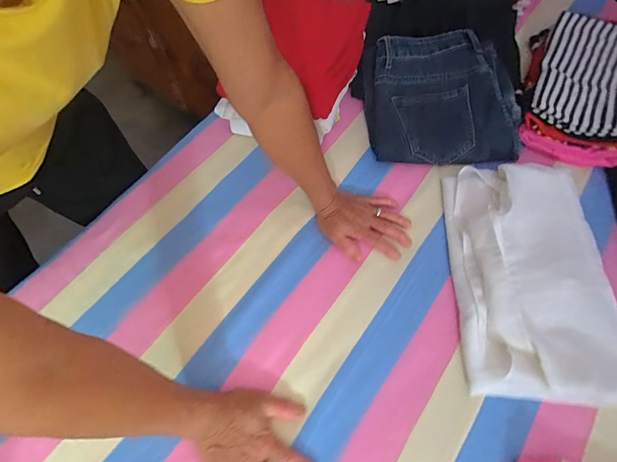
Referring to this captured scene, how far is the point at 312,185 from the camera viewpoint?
0.471 metres

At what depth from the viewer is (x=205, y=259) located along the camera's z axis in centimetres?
50.7

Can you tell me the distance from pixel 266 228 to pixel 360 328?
20.4cm

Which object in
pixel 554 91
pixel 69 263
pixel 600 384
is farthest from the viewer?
pixel 554 91

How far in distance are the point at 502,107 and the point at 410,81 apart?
15.5 cm

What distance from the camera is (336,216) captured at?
51.1 cm

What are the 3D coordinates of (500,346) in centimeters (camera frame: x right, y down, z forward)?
(23.3, 14.0, 39.9)

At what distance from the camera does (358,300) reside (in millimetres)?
468

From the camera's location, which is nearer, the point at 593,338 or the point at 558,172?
the point at 593,338

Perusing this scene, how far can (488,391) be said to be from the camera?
0.389 meters

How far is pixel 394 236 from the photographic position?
502 mm

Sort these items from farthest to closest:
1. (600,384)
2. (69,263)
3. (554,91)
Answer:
(554,91), (69,263), (600,384)

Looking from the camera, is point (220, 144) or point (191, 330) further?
point (220, 144)

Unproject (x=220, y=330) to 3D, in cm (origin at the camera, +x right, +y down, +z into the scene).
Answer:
(-12.1, 13.8, 45.6)

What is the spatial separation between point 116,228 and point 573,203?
70.4cm

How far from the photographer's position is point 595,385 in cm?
37.2

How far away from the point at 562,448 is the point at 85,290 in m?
0.640

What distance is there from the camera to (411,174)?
525 millimetres

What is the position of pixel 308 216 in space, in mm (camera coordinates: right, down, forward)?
(0, -23, 502)

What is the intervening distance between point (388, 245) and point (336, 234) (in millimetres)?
81

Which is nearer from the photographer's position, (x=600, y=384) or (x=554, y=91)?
(x=600, y=384)

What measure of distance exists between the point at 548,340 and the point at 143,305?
1.739 feet

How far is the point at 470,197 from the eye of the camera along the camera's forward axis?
0.503 meters
